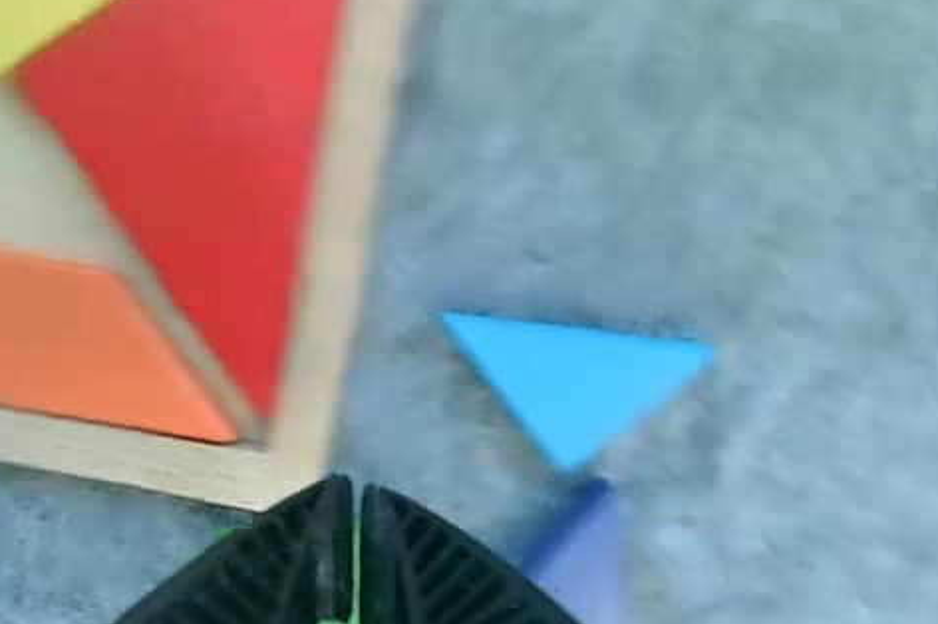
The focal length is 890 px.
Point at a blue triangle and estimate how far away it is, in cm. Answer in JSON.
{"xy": [579, 386], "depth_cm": 15.2}
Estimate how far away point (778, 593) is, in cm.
16.6
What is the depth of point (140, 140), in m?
0.143
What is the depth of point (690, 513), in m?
0.164
